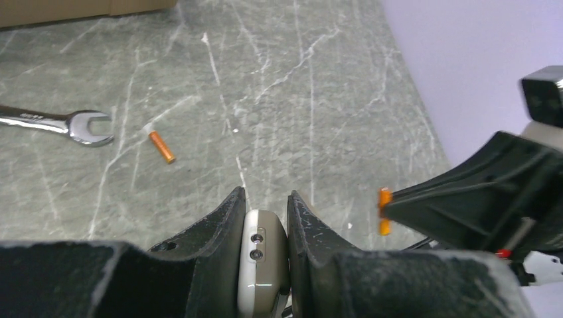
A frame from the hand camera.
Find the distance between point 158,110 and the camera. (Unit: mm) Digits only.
375
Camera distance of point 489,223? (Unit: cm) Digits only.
22.0
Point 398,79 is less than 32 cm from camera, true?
no
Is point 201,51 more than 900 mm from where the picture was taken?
no
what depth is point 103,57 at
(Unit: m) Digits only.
0.361
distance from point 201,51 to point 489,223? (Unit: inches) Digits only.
16.8
